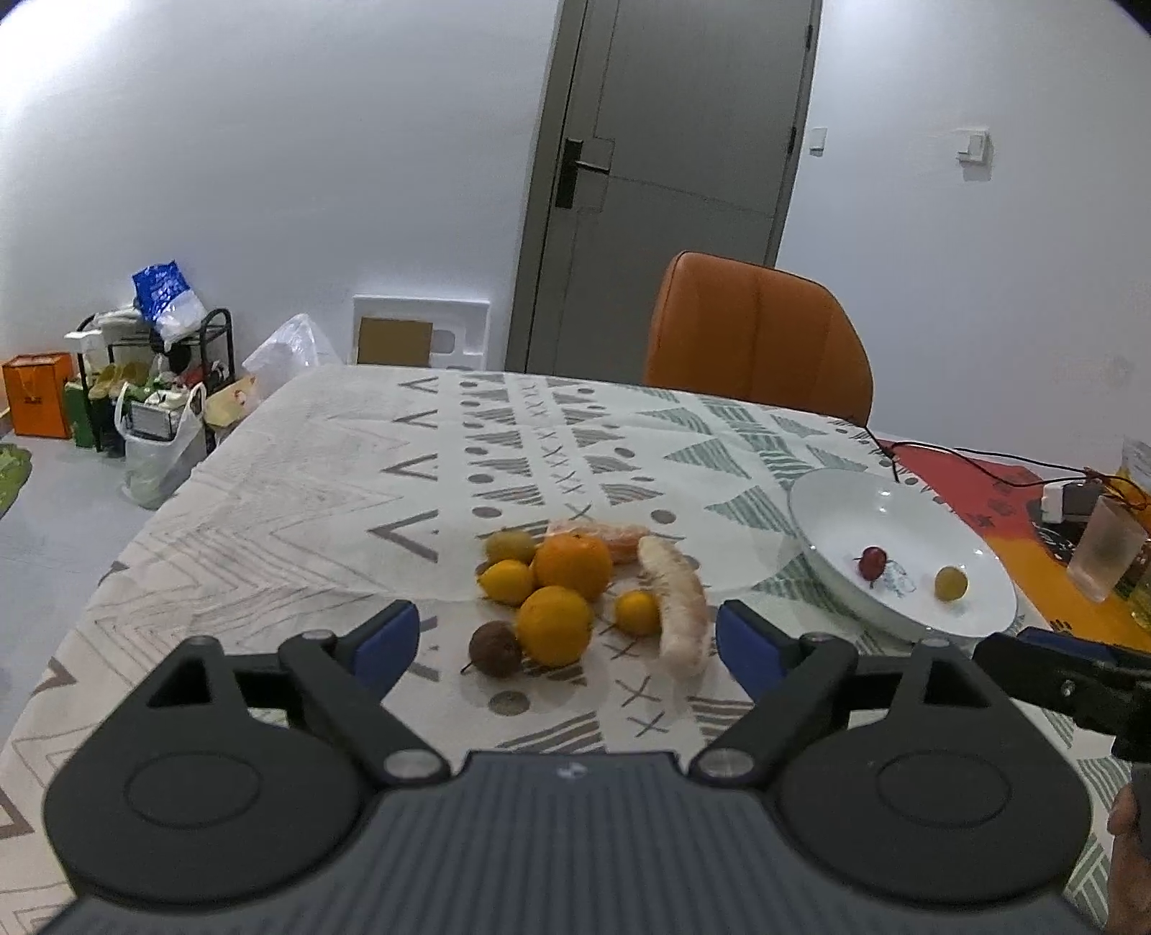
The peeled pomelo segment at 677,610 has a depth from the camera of 258 millimeters.
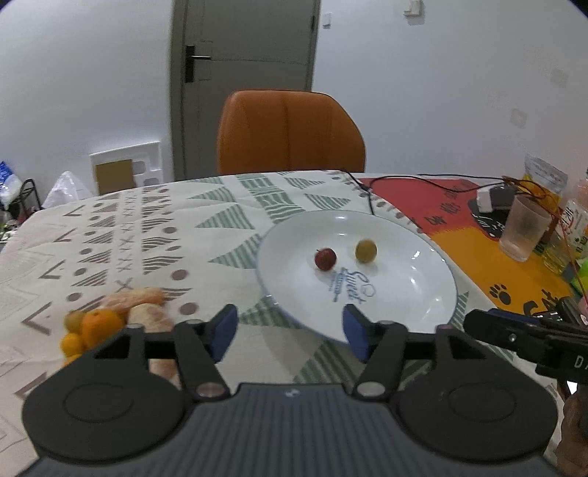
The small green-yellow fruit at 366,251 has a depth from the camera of 301 millimeters.
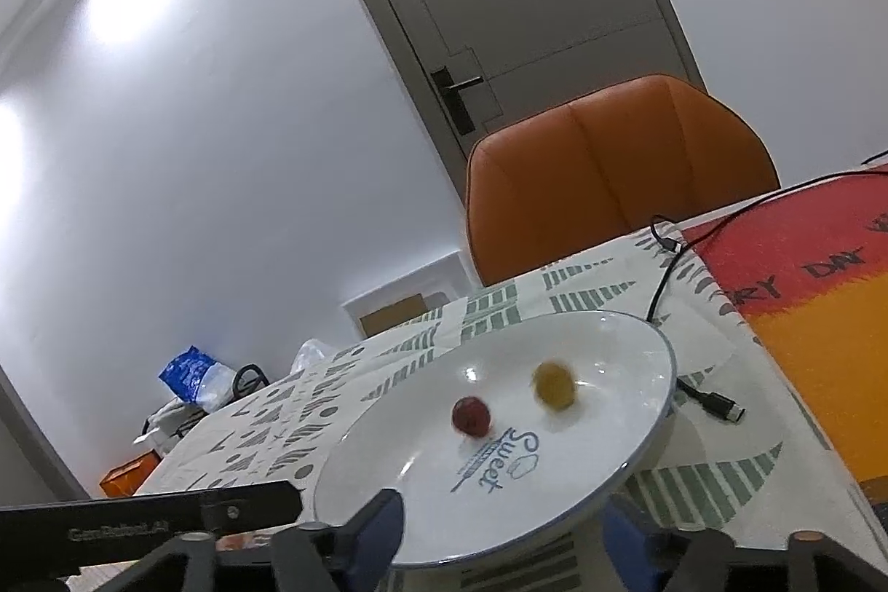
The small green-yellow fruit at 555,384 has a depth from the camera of 307 millimeters.
